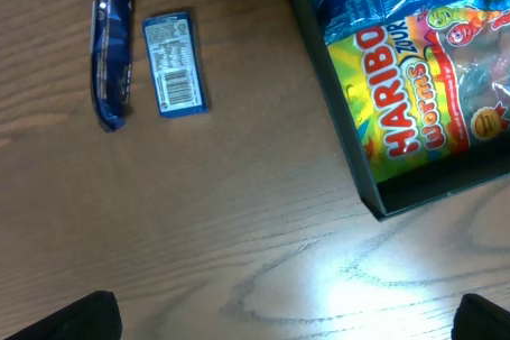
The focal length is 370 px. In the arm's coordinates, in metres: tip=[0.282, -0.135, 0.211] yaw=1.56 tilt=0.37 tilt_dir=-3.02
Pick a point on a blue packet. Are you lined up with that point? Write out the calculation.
Blue packet: pixel (112, 20)
Going straight down, the gripper lands at: (295, 198)
Offset right in the picture ≈ -0.145 m
Offset up in the picture ≈ 0.142 m
Picture right, in the arm's axes = (cos(yaw), sin(yaw)) = (cos(1.56), sin(1.56)) = (0.011, 1.000)
Picture up, in the arm's axes = (-sin(yaw), cos(yaw)) = (-1.000, 0.011)
Move = offset right · picture right + offset up · picture up = -0.145 · (0.011, 1.000) + 0.142 · (-1.000, 0.011) = (-0.144, -0.143) m
Goal = tip + move = (0.282, -0.135) + (-0.144, -0.143) = (0.138, -0.278) m
Distance to move = √((-0.144)² + (-0.143)²) = 0.203 m
Lined up (within 0.02 m)? 0.203 ≥ 0.02, so no
